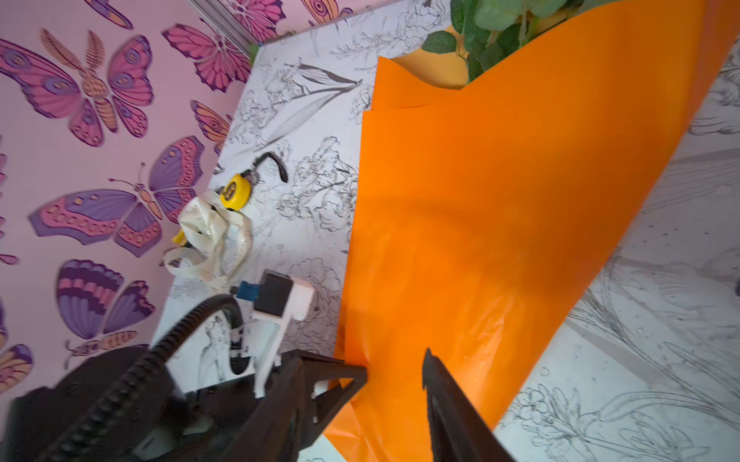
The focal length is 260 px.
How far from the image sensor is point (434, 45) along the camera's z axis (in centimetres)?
32.3

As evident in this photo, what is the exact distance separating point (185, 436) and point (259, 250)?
262 mm

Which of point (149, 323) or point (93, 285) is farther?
point (149, 323)

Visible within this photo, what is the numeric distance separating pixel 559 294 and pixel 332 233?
0.818 feet

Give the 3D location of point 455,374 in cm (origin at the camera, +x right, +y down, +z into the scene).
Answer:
(8.1, 12.4, 23.0)

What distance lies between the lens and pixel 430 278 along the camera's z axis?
0.842 feet

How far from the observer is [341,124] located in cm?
39.9

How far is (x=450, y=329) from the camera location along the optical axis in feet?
0.788

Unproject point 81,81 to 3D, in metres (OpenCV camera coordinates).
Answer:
(-0.473, -0.226, 0.437)

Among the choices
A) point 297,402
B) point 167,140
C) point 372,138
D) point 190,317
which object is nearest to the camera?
point 297,402

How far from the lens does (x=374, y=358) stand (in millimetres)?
272

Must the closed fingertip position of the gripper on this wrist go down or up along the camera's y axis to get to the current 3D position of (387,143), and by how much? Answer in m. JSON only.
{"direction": "up", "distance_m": 0.140}

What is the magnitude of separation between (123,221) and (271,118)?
343mm

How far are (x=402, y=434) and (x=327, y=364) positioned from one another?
0.303 feet

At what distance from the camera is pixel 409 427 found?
24.2cm

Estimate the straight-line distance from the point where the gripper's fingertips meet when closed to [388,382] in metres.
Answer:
0.194

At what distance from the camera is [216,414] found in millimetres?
200

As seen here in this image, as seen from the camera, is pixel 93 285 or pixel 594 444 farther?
pixel 93 285

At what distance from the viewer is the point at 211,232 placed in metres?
0.463

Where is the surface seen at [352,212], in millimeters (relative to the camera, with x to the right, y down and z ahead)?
(-14, -16, 345)

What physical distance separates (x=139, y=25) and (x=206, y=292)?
482 mm

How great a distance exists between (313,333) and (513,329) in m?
0.223

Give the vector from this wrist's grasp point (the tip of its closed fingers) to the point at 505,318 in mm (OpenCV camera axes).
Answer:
(120, 23, 122)

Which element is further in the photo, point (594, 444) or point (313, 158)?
point (313, 158)

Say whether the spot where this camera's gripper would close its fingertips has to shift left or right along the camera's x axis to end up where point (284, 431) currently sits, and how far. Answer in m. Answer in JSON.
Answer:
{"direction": "left", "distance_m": 0.021}

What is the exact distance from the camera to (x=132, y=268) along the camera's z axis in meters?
0.530

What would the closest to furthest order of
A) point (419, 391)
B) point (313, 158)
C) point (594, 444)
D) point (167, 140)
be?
point (594, 444)
point (419, 391)
point (313, 158)
point (167, 140)
